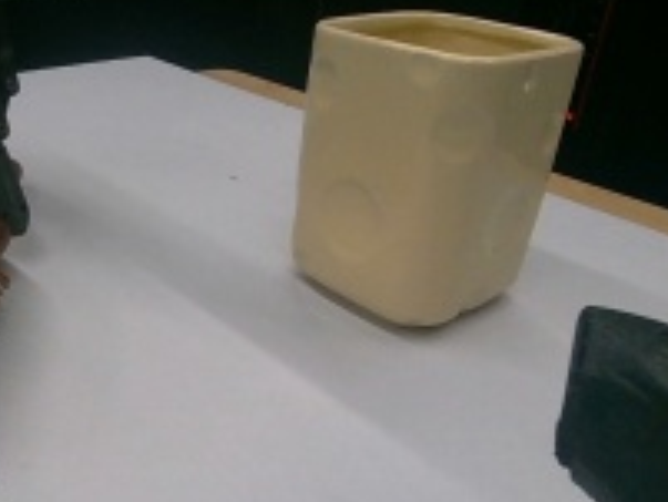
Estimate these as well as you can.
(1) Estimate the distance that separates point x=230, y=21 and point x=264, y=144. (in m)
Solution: 1.113m.
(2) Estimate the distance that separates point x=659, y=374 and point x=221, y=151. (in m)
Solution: 0.414m.
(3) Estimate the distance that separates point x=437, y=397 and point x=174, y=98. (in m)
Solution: 0.394m.
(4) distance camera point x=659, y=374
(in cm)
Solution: 8.6cm.
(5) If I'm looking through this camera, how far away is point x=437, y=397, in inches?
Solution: 10.5in.
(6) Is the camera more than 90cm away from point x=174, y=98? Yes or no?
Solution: No.
